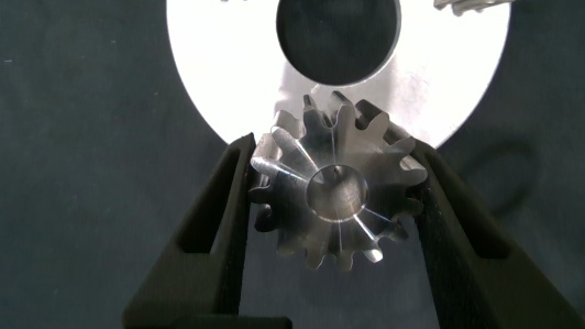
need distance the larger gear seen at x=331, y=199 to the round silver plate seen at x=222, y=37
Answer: 8.8 centimetres.
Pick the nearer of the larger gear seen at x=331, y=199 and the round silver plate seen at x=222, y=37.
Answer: The larger gear.
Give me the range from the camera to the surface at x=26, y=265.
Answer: 18.7 centimetres.
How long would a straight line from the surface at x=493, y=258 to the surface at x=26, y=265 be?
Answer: 21.5 centimetres.
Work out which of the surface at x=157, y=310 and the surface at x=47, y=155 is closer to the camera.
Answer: The surface at x=157, y=310.
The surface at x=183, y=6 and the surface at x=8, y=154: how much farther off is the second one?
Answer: 2.6 centimetres.
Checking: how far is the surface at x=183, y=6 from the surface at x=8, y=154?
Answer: 11.1 centimetres.
